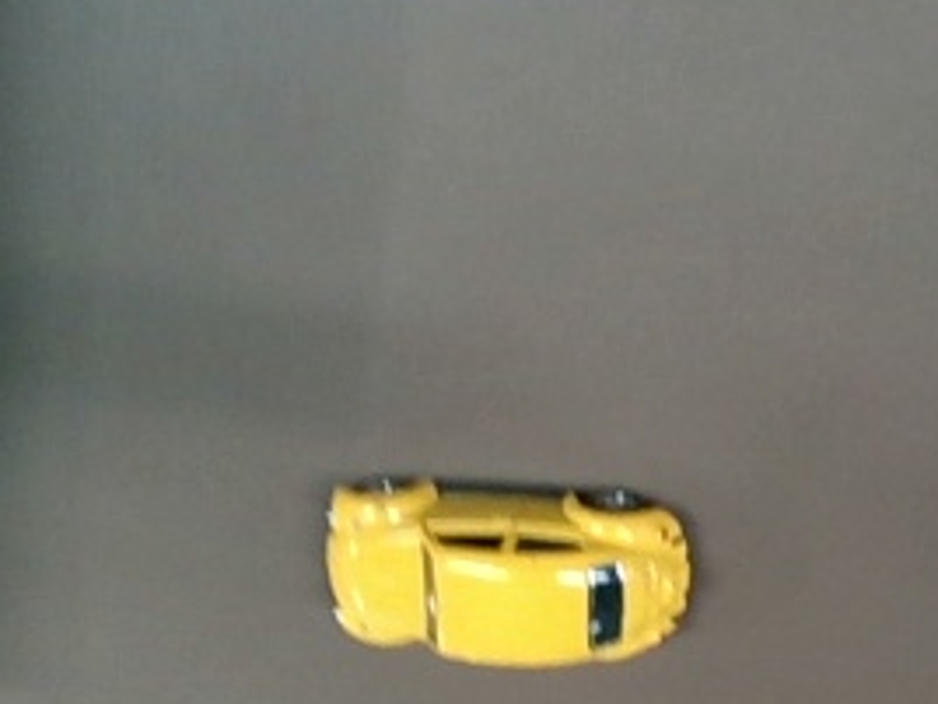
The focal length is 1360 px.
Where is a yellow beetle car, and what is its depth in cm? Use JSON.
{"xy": [509, 579], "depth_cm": 37.6}
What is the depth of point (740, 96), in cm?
35.3
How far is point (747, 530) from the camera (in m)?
0.40
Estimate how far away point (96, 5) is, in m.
0.36
